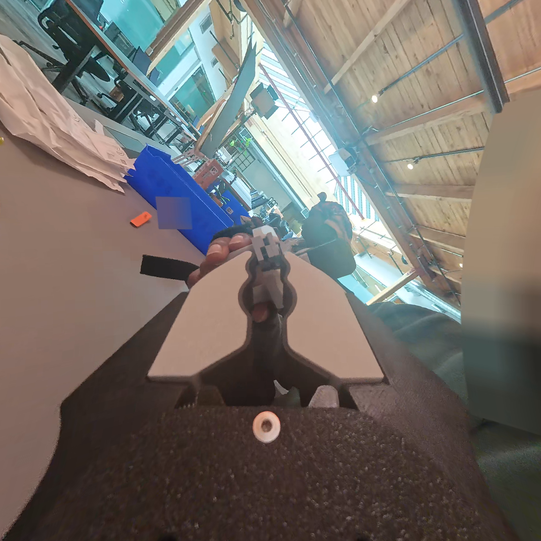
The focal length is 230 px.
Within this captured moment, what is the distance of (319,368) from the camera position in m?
0.065

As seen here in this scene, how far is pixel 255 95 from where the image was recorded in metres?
2.685

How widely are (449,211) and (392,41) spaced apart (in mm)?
2813

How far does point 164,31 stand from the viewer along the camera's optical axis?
3972mm

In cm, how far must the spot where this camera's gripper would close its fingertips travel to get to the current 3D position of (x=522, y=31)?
335.1

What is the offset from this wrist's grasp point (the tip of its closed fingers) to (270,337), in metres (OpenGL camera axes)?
(0.002, -0.103, -0.174)

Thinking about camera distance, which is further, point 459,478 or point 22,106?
point 22,106

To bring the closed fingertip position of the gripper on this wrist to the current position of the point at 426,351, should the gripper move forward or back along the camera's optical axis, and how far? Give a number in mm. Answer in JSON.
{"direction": "forward", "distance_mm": 191}

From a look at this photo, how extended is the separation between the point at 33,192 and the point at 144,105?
14.164 ft

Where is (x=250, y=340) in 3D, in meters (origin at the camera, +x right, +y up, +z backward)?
(-0.006, -0.023, -0.074)

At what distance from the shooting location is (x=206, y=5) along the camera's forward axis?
4.025 meters

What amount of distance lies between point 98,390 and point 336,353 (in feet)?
0.217

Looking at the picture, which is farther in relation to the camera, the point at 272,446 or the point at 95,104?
the point at 95,104

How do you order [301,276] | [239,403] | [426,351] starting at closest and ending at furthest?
[301,276]
[239,403]
[426,351]

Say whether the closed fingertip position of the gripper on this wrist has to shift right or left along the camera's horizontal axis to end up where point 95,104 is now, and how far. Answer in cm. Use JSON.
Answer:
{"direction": "left", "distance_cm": 239.4}

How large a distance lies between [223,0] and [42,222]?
730.1 centimetres

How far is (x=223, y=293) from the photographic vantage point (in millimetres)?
93

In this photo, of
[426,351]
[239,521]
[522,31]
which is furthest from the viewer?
[522,31]

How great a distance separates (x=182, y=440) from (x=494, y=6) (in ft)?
11.453

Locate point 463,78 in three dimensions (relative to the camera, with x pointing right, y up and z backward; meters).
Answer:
(2.124, 2.118, -2.500)

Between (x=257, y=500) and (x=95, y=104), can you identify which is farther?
(x=95, y=104)

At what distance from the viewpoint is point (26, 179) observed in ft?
0.958

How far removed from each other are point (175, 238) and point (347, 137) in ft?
17.515

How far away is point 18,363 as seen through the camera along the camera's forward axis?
6.57 inches

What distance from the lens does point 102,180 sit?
42.6cm

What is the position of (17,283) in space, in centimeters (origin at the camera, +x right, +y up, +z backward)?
(-22.5, -1.2, -20.2)

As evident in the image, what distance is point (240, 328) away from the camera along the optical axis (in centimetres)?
7.8
